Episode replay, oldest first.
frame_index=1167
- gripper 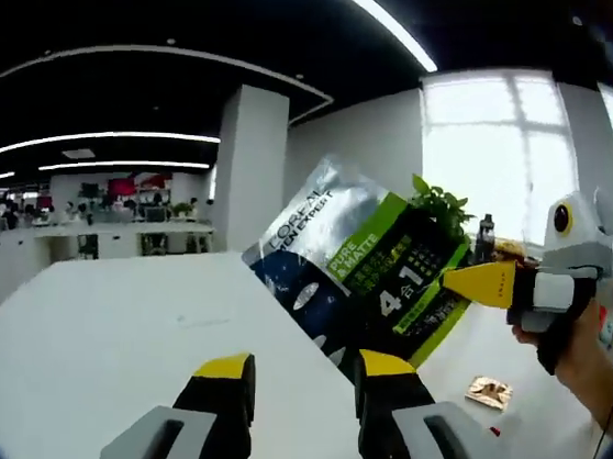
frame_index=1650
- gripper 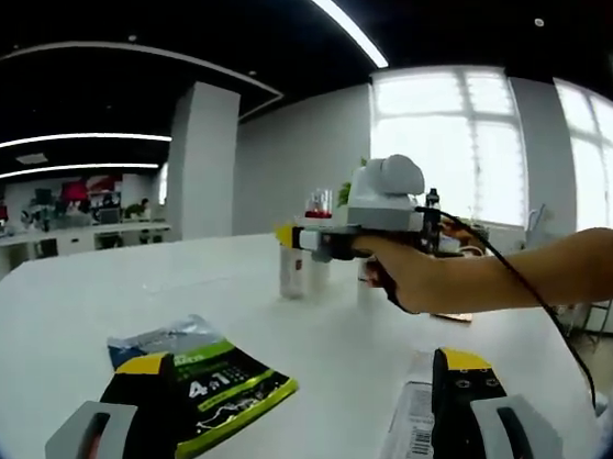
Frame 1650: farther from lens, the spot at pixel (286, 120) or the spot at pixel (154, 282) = spot at pixel (286, 120)
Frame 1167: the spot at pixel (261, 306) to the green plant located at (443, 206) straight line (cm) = 72
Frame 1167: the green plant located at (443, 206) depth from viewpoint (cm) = 75
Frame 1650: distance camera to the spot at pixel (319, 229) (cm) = 24
